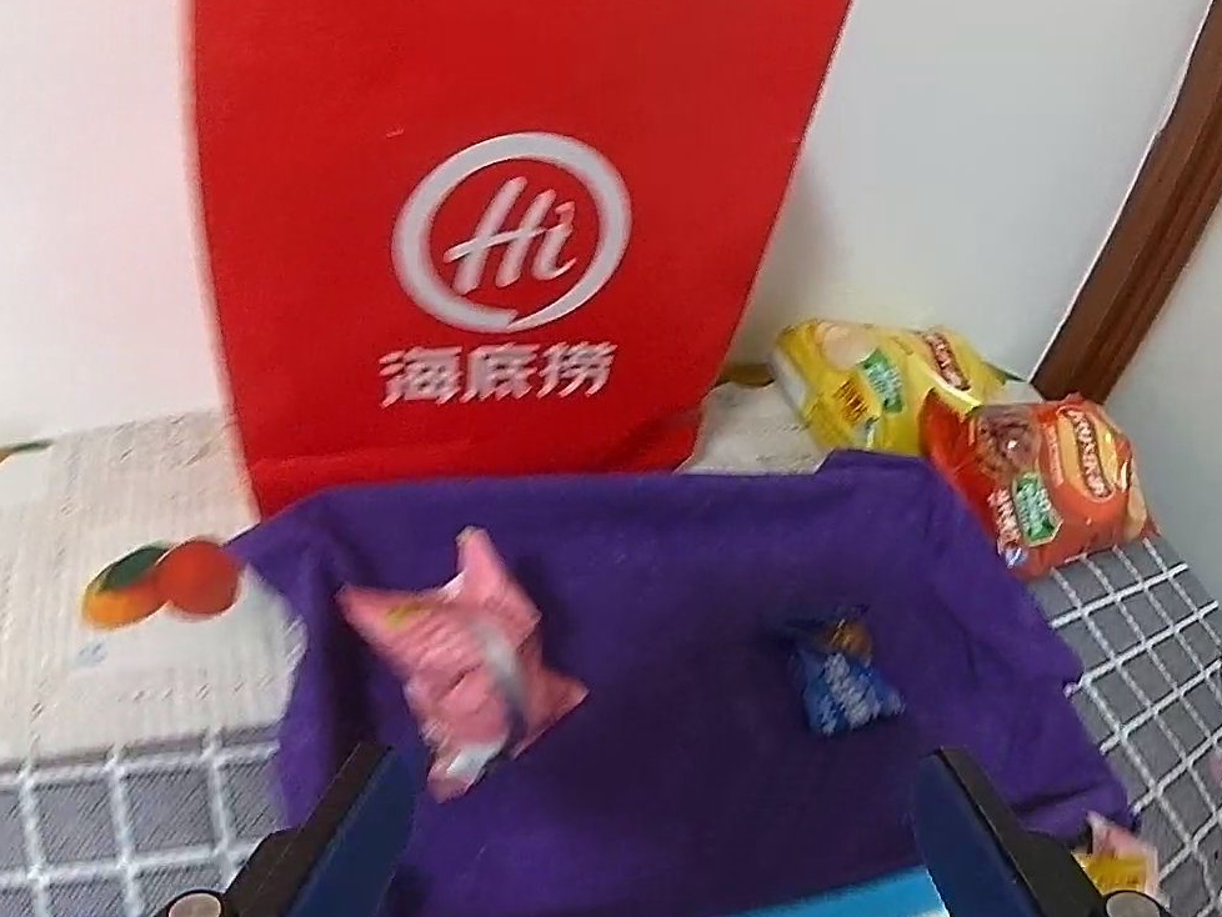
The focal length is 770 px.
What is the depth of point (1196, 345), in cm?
56.0
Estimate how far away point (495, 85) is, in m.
0.207
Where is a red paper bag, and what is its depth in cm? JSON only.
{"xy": [499, 149], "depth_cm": 22.6}
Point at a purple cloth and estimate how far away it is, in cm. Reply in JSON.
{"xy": [686, 797], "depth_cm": 29.5}
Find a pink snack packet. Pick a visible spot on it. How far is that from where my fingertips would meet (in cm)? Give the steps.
Where the fingertips would meet: pixel (660, 751), depth ≈ 13.1 cm
Pink snack packet: pixel (485, 696), depth ≈ 25.2 cm
Ahead = object depth - fingertip depth = 25.2 - 13.1 = 12.1 cm
Right of the fingertips ≈ -5.9 cm
Down from the fingertips ≈ 1.4 cm
Straight-line distance = sqrt(ahead^2 + right^2 + down^2) = sqrt(12.1^2 + (-5.9)^2 + 1.4^2) = 13.5 cm
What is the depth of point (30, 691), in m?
0.244
